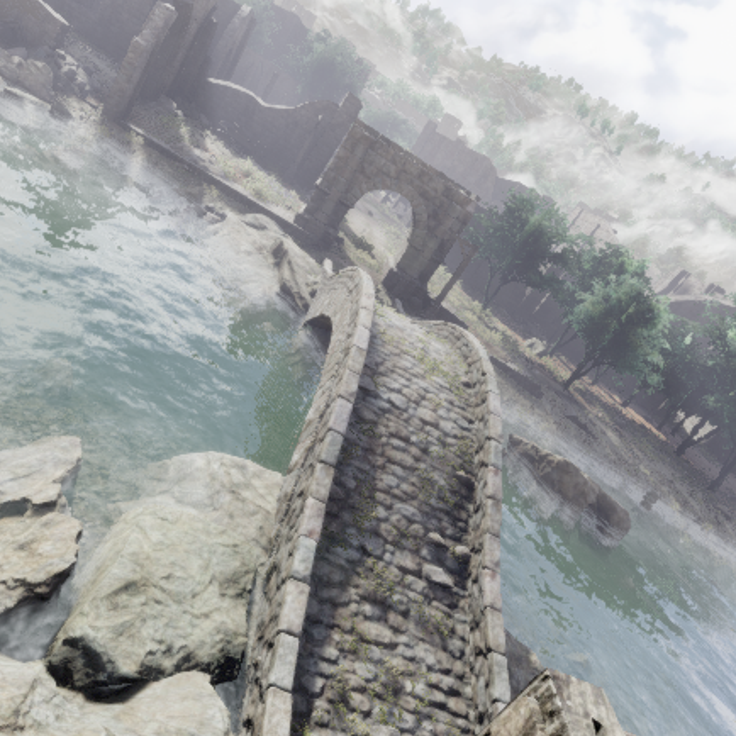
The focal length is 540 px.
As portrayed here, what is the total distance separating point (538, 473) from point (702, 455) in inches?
1503

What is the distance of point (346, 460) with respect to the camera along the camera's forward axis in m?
11.1

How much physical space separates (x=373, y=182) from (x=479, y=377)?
51.1ft

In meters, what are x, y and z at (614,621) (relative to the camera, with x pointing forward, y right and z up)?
(19.37, 8.23, -8.31)

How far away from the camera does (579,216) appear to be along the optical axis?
64.4 m

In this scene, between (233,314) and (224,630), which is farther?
(233,314)

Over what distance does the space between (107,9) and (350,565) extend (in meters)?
36.7

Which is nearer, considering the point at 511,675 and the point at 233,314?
the point at 511,675

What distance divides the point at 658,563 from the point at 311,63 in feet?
183

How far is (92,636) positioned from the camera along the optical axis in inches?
266

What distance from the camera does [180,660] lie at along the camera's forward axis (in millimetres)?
7553

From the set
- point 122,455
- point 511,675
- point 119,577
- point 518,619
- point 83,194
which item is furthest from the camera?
point 83,194

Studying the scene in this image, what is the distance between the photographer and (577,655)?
15.9 metres

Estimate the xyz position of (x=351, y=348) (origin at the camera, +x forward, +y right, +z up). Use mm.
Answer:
(11821, -352, 482)

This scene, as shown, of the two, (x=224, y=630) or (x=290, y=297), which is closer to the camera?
(x=224, y=630)

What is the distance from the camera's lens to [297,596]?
8362 mm

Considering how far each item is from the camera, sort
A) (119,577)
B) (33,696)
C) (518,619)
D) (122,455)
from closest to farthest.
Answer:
(33,696)
(119,577)
(122,455)
(518,619)

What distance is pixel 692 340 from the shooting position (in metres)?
42.8

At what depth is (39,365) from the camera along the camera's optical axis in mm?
12092

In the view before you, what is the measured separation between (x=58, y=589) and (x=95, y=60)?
101ft

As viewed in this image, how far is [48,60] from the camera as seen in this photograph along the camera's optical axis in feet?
76.9

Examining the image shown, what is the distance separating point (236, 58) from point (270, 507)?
41413 millimetres

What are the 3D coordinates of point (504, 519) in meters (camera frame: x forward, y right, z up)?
(20.54, 4.94, -5.36)
